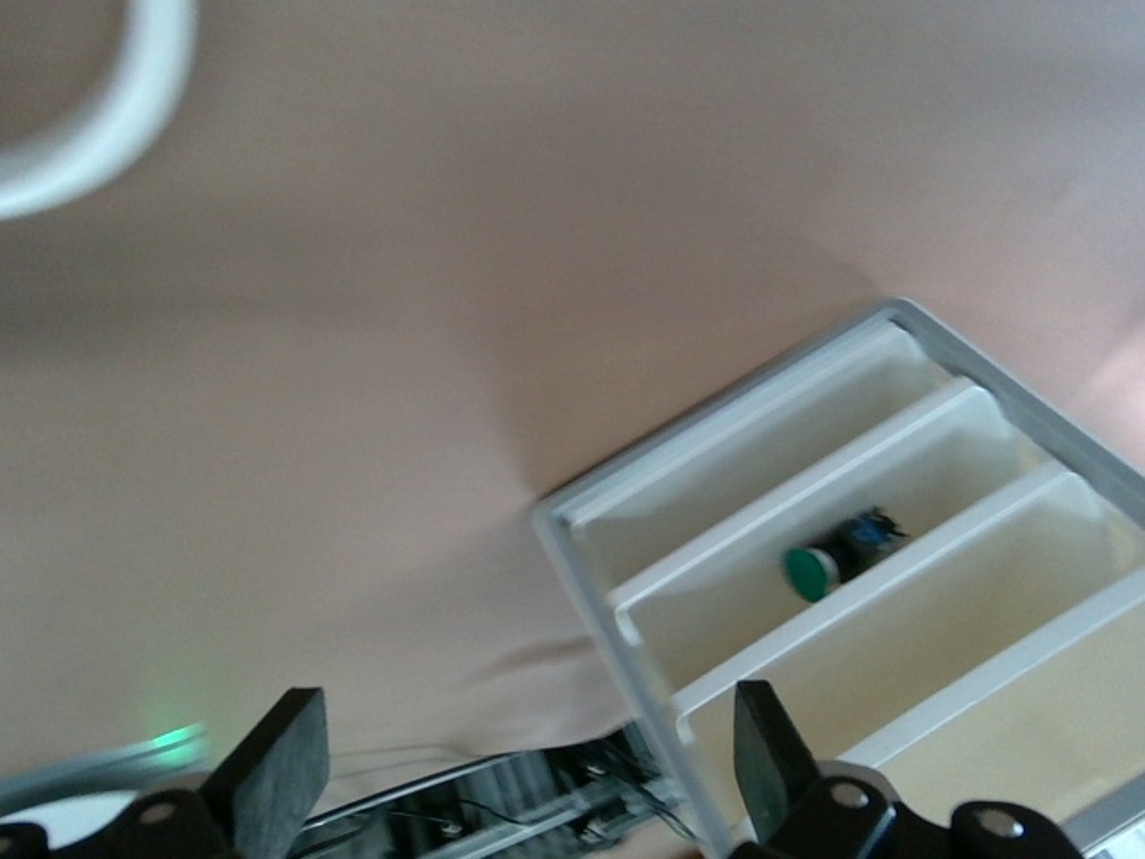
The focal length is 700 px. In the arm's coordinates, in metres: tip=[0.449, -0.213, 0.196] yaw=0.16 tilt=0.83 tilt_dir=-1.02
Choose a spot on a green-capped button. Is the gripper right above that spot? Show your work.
Green-capped button: pixel (820, 569)
Where the gripper would land: (365, 262)
Gap right in the image ≈ 0.217 m
Gap up in the image ≈ -0.226 m
Image right, in the arm's axes = (cos(yaw), sin(yaw)) = (cos(0.16), sin(0.16)) = (0.987, 0.159)
Image up, in the arm's axes = (-sin(yaw), cos(yaw)) = (-0.159, 0.987)
Move = gap right · image right + gap up · image up = 0.217 · (0.987, 0.159) + (-0.226) · (-0.159, 0.987) = (0.250, -0.189) m
New position = tip + move = (0.449, -0.213) + (0.250, -0.189) = (0.699, -0.402) m
Distance to move = √(0.250² + (-0.189)²) = 0.313 m
Lined up (within 0.02 m)? 0.313 ≥ 0.02, so no
